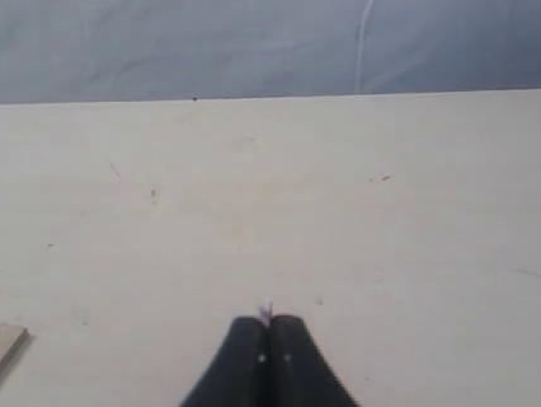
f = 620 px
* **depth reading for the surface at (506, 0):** 77.4 centimetres.
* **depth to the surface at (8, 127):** 63.6 centimetres.
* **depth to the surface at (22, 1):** 77.2 centimetres.
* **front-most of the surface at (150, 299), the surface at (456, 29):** The surface at (150, 299).
